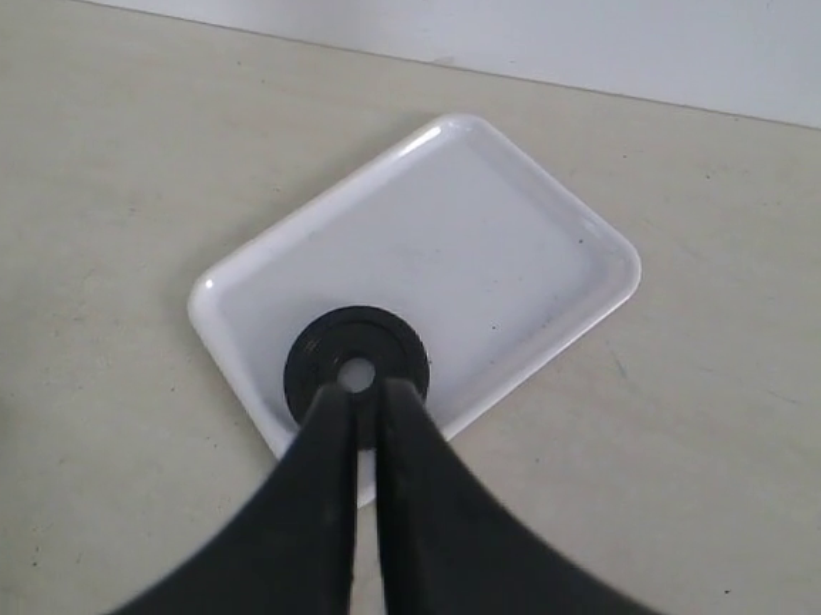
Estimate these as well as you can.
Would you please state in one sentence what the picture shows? The picture shows a black, ring-like disc lying in a white rectangular tray on a beige surface, with dark gripper fingers in the foreground.
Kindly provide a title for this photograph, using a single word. Tray
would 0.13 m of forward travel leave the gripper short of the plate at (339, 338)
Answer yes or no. yes
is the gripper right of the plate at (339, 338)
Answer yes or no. yes
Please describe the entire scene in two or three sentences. A white, shallow rectangular tray with rounded corners rests at an angle on a beige surface marked with small dark specks. A round black object with a pale centre lies inside the tray, near one end. The dark fingers of a gripper extend into view from the bottom, and a white area is visible along the top.
